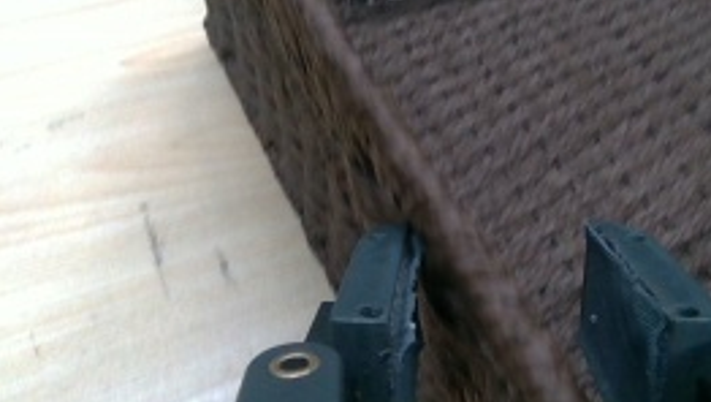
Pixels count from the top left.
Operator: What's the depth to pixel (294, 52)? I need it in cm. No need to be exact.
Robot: 16 centimeters
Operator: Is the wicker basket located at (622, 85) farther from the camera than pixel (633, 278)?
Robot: yep
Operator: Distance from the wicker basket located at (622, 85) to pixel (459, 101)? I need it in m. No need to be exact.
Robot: 0.08 meters
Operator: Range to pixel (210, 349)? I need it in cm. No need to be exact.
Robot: 20 centimeters
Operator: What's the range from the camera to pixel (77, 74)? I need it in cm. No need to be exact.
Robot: 28 centimeters
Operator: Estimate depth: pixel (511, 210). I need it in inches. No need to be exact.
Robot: 9 inches
